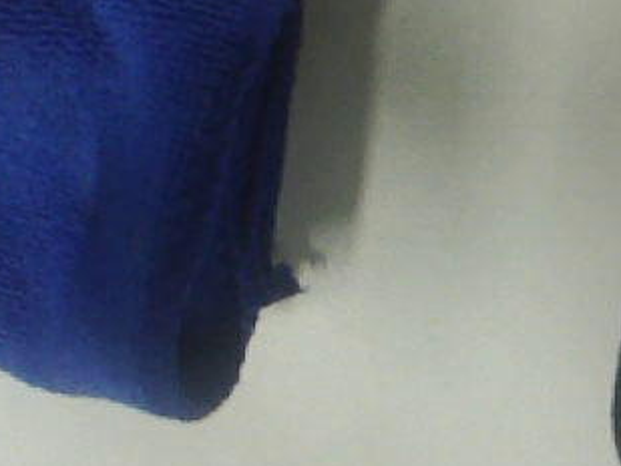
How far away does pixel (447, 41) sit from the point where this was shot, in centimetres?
Around 15.5 centimetres.

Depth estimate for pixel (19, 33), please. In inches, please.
Around 5.4 inches.

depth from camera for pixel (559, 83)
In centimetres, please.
Around 15.3 centimetres.

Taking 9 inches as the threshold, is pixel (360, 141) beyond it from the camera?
No.

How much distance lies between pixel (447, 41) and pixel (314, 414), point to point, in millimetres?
Around 74 millimetres.

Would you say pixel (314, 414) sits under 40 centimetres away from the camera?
Yes.

